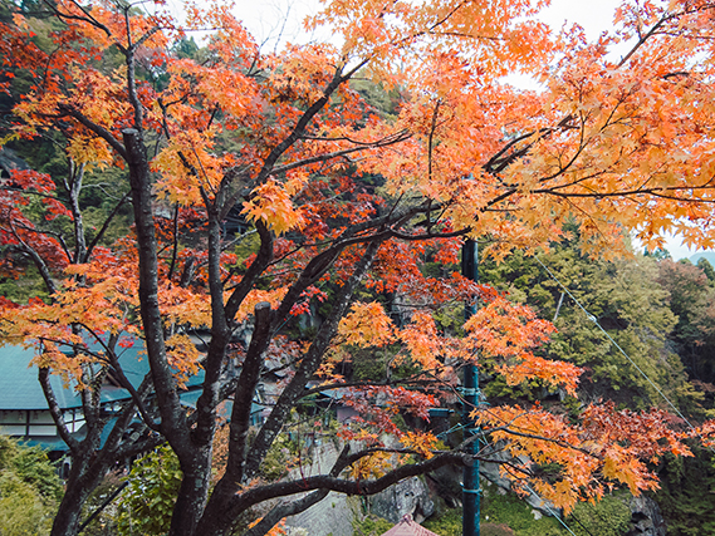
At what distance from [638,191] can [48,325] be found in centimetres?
531

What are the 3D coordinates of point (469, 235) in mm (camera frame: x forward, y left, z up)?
(2681, -687, 191)

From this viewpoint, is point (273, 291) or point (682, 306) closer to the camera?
point (273, 291)

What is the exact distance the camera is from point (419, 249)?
5112 millimetres

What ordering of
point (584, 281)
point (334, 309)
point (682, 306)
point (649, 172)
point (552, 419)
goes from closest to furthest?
point (649, 172), point (552, 419), point (334, 309), point (584, 281), point (682, 306)

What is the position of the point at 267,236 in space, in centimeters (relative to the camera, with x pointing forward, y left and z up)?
(371, 61, 23)

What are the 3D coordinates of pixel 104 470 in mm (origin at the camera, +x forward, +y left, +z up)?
(5512, 2548, -2155)

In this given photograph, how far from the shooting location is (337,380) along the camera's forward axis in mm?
5215

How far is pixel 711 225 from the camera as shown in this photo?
188cm

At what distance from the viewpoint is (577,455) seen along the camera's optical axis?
2.80 metres

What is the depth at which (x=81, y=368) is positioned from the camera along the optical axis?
5969 millimetres

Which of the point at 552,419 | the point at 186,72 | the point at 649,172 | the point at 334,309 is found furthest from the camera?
the point at 186,72

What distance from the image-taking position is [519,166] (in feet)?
8.09

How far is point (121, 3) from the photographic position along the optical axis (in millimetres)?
4230

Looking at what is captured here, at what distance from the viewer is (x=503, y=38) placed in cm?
305

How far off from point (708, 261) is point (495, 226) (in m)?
26.1

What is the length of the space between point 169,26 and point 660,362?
17674mm

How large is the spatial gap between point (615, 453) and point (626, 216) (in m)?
1.59

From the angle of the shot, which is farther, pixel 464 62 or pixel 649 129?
pixel 464 62

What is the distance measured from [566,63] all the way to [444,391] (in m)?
3.12

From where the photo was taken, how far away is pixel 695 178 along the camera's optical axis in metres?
1.77

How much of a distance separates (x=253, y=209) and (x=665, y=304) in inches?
827

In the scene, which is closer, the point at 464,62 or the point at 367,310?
the point at 464,62
